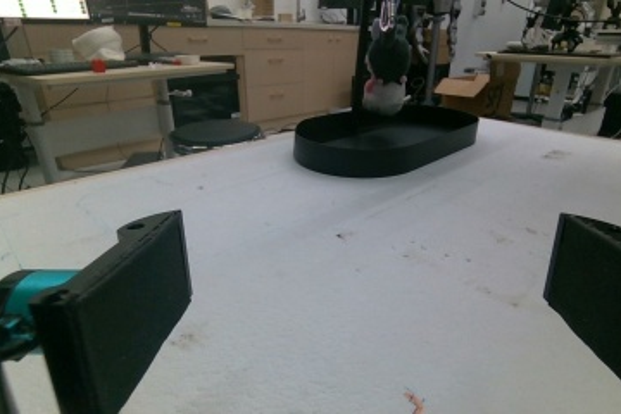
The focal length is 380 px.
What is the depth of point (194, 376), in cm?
16.1
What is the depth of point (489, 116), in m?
2.394
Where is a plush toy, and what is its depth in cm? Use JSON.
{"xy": [388, 52], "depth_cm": 47.1}
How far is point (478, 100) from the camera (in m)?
2.239
